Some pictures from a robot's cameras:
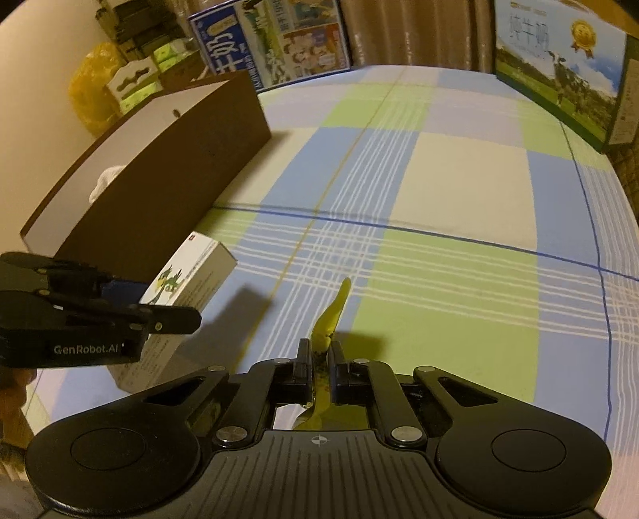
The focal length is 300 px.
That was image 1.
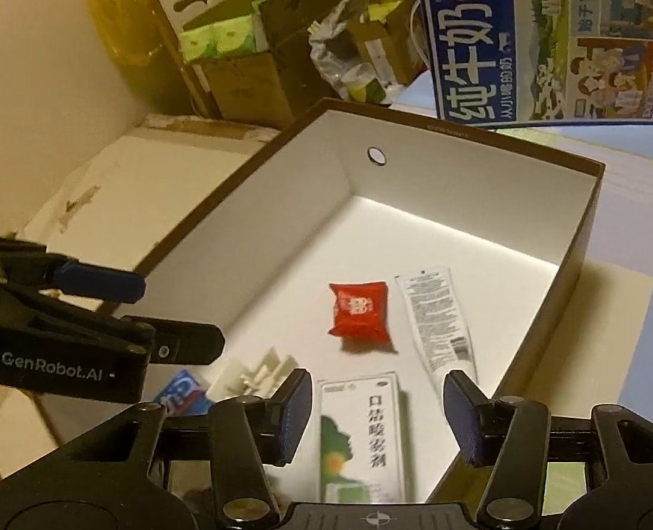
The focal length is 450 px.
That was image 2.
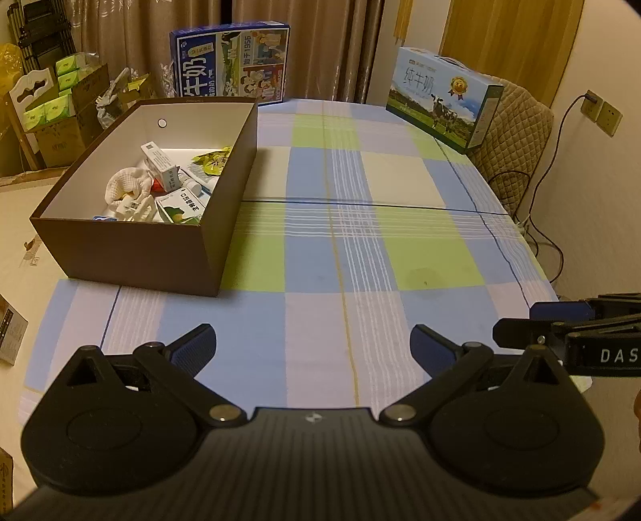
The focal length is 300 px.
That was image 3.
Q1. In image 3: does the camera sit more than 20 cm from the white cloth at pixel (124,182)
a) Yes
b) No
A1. a

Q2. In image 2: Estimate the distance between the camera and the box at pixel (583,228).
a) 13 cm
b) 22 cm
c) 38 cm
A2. b

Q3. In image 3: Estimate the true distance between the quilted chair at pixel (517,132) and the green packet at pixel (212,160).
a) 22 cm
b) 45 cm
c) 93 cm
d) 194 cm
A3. c

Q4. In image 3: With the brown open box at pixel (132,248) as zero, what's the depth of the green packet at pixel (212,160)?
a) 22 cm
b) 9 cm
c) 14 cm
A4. a

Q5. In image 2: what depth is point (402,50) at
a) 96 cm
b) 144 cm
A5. a

